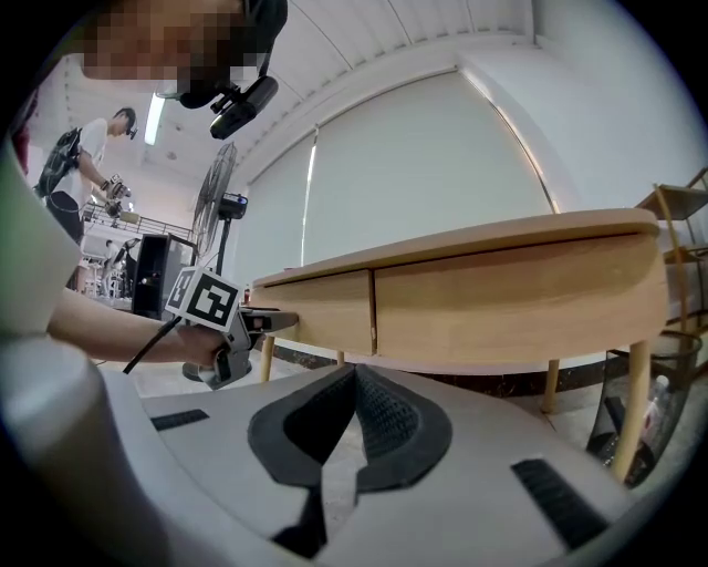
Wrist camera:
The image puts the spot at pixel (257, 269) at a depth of 72 inches.
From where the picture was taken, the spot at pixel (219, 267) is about 33 inches away.
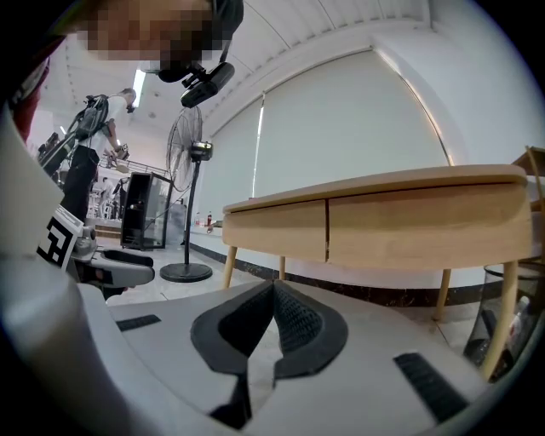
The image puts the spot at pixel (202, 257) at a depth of 59 inches.
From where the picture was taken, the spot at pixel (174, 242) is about 84 inches away.
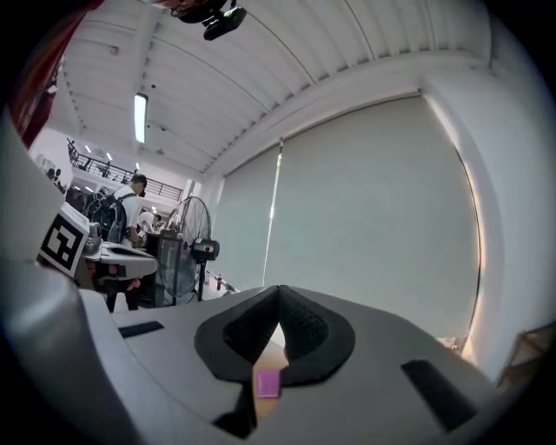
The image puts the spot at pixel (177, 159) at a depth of 108 inches.
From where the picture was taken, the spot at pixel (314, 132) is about 53 inches away.
